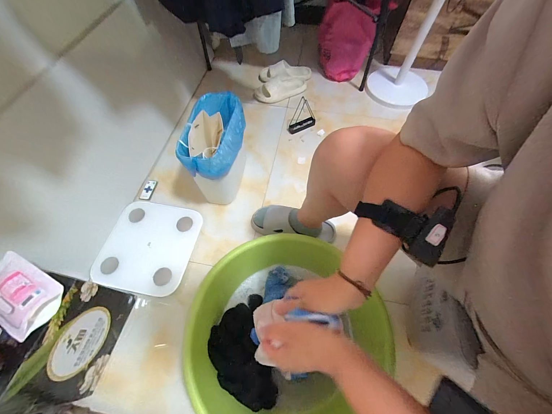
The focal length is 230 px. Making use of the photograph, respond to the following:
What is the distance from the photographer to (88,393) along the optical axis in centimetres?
58.5

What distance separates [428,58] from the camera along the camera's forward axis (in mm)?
1128

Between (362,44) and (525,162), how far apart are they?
1.182 m

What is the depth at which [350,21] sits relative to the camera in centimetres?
101.7

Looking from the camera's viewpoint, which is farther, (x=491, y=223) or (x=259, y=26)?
(x=259, y=26)

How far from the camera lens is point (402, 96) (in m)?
1.106

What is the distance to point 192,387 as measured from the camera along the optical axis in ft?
1.573

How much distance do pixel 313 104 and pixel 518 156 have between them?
1.002 meters

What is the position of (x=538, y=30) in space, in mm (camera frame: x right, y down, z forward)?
(192, -129, 171)

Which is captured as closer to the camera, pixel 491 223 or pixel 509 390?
pixel 491 223

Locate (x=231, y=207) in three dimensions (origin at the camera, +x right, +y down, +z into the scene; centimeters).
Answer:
(-15.8, 0.2, 82.2)

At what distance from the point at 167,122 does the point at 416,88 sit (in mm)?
1157

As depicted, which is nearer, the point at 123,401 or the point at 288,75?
the point at 123,401

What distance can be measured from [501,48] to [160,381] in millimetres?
883

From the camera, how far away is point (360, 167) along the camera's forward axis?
354 millimetres

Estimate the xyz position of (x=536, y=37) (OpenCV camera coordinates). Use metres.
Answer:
(0.192, -0.125, 0.172)

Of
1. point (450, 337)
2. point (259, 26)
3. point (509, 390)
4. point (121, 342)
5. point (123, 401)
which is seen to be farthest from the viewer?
point (259, 26)

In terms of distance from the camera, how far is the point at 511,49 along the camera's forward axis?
0.603ft

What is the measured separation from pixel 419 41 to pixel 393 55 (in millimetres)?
212

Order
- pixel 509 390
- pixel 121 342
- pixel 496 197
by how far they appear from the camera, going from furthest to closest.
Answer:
pixel 121 342, pixel 509 390, pixel 496 197

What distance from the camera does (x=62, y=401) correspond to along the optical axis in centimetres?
54.2

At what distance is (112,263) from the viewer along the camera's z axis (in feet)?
2.414

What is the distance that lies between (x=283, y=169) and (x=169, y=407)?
2.570ft
